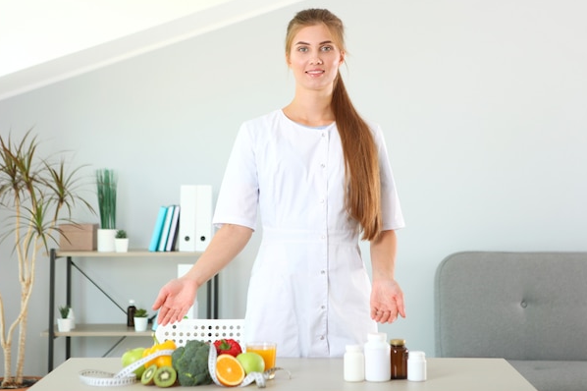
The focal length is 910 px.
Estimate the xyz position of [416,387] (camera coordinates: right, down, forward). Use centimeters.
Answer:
(24, 37, 175)

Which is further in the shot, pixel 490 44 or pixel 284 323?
pixel 490 44

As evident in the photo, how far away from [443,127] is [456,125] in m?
0.07

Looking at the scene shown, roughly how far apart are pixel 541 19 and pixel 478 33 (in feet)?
1.05

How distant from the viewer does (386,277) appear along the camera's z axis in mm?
2115

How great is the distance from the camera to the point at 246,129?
223cm

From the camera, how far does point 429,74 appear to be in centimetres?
450

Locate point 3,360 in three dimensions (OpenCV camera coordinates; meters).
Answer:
(-1.44, 0.82, 4.50)

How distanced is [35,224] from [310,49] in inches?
98.6

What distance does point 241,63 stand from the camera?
4.51m

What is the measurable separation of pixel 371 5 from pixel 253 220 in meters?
2.55

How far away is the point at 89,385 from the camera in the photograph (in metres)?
1.78

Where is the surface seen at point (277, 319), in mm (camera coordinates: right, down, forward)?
(-38, 293, 2136)

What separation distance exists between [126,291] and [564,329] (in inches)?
83.0

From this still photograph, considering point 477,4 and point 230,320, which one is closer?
point 230,320

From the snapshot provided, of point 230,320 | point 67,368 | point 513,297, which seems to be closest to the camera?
point 67,368

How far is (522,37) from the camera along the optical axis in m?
4.51

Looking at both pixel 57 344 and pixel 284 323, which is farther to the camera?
pixel 57 344

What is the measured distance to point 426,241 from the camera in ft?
14.7

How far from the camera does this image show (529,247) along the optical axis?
177 inches

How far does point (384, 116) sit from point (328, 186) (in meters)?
2.40

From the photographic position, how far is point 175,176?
14.7 ft

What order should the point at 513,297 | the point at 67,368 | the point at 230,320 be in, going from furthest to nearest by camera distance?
the point at 513,297 → the point at 230,320 → the point at 67,368
